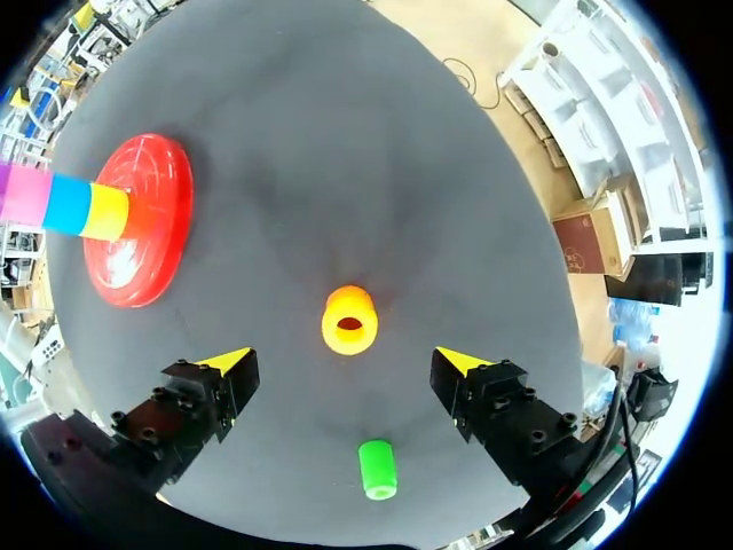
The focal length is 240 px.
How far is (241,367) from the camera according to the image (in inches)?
3.45

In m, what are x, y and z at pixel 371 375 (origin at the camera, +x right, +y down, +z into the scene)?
(0.014, 0.081, 0.170)

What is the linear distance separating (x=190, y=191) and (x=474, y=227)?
0.759ft

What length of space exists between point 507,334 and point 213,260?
248 mm

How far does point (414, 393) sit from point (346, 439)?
0.072 meters

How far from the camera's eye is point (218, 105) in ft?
0.540

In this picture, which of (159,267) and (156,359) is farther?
(156,359)

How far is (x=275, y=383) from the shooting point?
6.69 inches

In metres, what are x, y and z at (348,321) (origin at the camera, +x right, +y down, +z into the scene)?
(-0.002, 0.028, 0.126)

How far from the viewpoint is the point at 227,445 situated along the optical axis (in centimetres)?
17.0

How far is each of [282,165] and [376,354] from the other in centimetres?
15.8

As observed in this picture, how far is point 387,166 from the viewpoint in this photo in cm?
16.7

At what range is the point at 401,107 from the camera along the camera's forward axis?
165 millimetres

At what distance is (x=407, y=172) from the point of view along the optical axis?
16.7 cm

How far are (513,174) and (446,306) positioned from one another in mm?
130

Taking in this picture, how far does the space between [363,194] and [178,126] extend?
204 millimetres

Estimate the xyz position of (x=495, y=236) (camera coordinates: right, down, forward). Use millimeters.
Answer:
(112, -25, 167)

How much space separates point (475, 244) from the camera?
16.7 cm

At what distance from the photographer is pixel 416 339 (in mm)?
169
